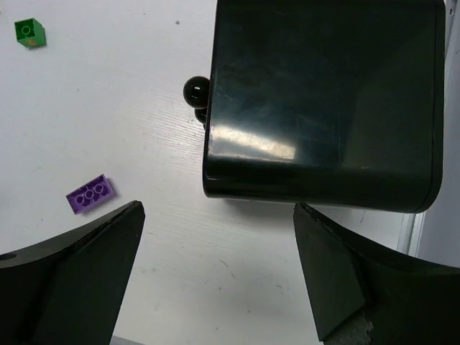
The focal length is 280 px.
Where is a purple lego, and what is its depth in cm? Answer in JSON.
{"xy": [96, 190], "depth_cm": 40.4}
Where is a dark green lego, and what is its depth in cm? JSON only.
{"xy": [29, 30], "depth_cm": 42.9}
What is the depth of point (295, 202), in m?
0.246
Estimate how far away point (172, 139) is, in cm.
42.2
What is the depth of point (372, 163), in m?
0.221
